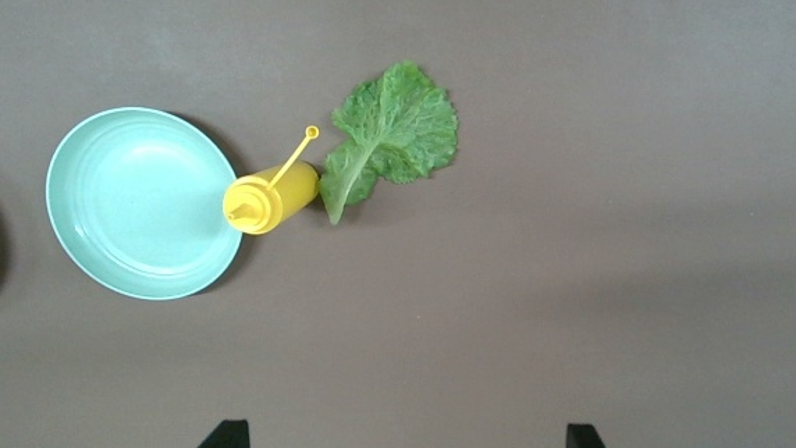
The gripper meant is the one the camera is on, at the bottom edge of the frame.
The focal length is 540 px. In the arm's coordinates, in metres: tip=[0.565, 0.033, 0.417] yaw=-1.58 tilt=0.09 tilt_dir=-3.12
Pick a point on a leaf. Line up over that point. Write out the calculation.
Leaf: at (397, 118)
Where the gripper would land: (433, 215)
Gap right in the picture: about -0.034 m
Gap up in the picture: about 0.101 m
Picture right, in the arm's axes = (cos(yaw), sin(yaw)) = (cos(-1.58), sin(-1.58)) = (-0.009, -1.000)
Picture up, in the arm's axes = (-sin(yaw), cos(yaw)) = (1.000, -0.009)
Move = gap right * picture right + gap up * picture up = -0.034 * (-0.009, -1.000) + 0.101 * (1.000, -0.009) = (0.101, 0.033) m
New position = tip + move = (0.565, 0.033) + (0.101, 0.033) = (0.666, 0.066) m
Distance to move = sqrt(0.101^2 + 0.033^2) = 0.106 m
Already lined up (within 0.02 m)? 0.106 >= 0.02, so no
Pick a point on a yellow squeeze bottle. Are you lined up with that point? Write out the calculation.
Yellow squeeze bottle: at (260, 199)
Where the gripper would land: (433, 215)
Gap right in the picture: about -0.132 m
Gap up in the picture: about 0.039 m
Picture right, in the arm's axes = (cos(yaw), sin(yaw)) = (cos(-1.58), sin(-1.58)) = (-0.009, -1.000)
Picture up, in the arm's axes = (-sin(yaw), cos(yaw)) = (1.000, -0.009)
Move = gap right * picture right + gap up * picture up = -0.132 * (-0.009, -1.000) + 0.039 * (1.000, -0.009) = (0.040, 0.132) m
New position = tip + move = (0.565, 0.033) + (0.040, 0.132) = (0.605, 0.165) m
Distance to move = sqrt(0.040^2 + 0.132^2) = 0.138 m
Lined up (within 0.02 m)? 0.138 >= 0.02, so no
